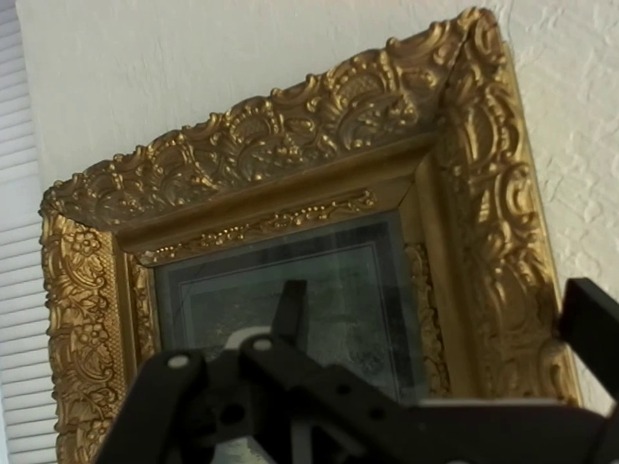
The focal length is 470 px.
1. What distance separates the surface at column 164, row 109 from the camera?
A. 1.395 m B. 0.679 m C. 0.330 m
C
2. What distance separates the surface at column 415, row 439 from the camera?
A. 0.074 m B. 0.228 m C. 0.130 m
A
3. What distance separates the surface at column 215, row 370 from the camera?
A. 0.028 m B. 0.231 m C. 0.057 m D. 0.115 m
D
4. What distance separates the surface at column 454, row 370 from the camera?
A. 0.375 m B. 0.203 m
B
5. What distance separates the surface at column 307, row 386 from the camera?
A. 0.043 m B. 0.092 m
B
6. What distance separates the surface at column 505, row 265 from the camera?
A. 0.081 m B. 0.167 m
B
